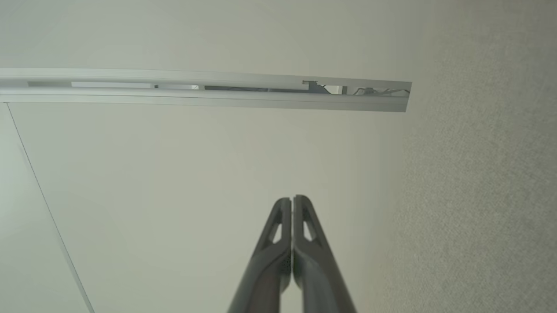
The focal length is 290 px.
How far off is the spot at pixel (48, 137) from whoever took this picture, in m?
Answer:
Depth: 0.772 m.
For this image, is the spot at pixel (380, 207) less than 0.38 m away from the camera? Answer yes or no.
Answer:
no
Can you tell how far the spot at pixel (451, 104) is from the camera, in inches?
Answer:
I'd estimate 10.1 in.
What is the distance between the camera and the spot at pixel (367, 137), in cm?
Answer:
The camera is 70.1 cm from the spot at pixel (367, 137).
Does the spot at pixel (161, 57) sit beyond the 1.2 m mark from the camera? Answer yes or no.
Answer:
no
